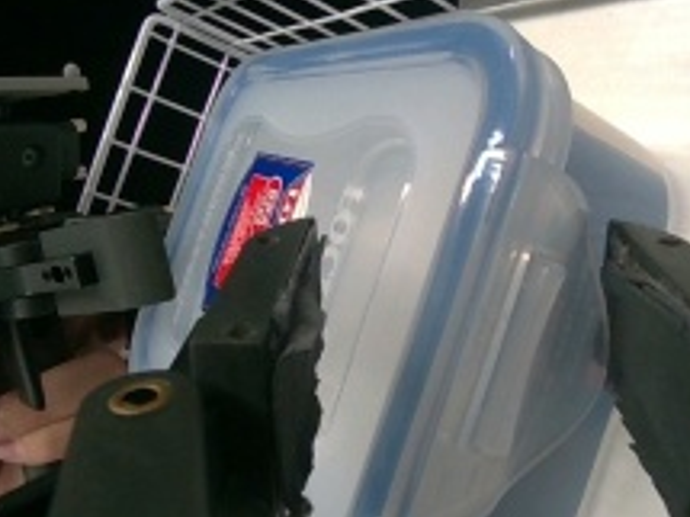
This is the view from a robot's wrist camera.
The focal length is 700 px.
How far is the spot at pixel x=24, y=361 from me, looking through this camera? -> Its depth is about 223 mm.
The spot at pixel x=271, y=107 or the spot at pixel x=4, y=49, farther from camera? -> The spot at pixel x=4, y=49, by depth.
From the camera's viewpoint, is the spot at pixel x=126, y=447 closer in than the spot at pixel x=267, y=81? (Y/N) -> Y
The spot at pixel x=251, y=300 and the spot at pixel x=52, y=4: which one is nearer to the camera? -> Looks like the spot at pixel x=251, y=300.
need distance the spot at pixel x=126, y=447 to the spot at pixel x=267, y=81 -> About 119 mm apart.
